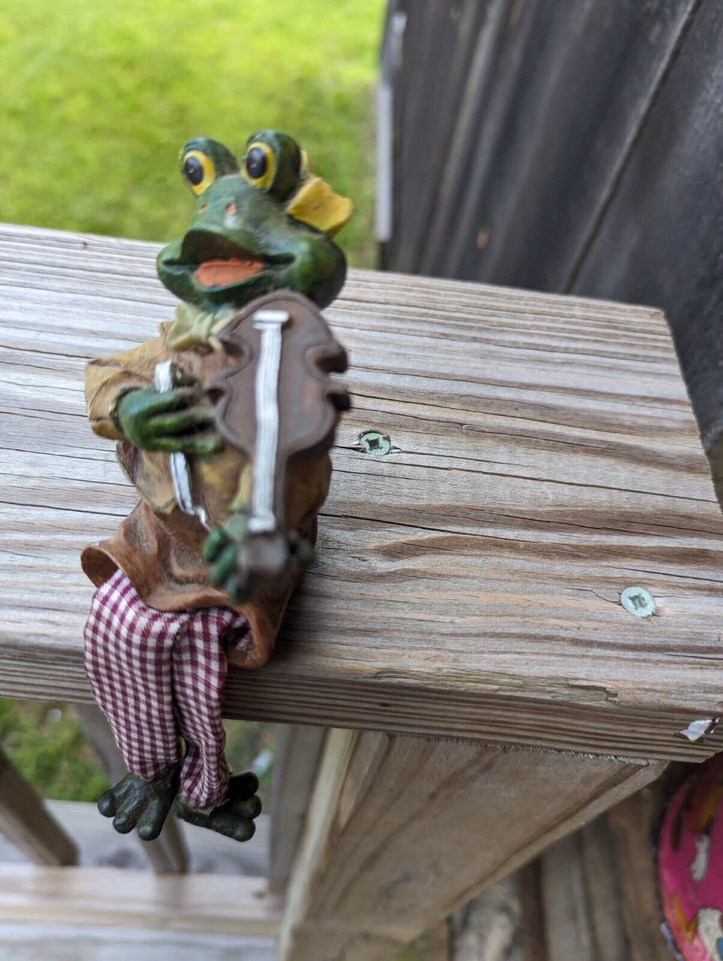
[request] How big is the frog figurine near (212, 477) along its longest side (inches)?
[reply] 5.9 inches.
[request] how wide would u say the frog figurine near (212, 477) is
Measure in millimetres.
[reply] 49 millimetres.
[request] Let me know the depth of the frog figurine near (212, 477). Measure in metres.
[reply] 0.215 metres.
